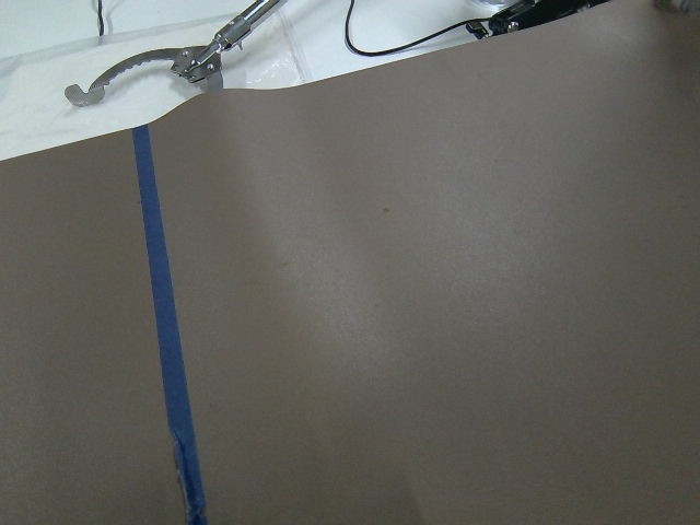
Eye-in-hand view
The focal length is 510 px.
### Which is nearer in depth, the point at (539, 41) or the point at (608, 478)?
the point at (608, 478)

### Give the depth of the point at (602, 119) relative to the camera.
30.1 centimeters

### For this image, is the camera closer to the point at (643, 420) or not, when compared with the point at (230, 275)?
yes

### I'd like the distance from the camera to the point at (210, 386).
22.6 centimeters

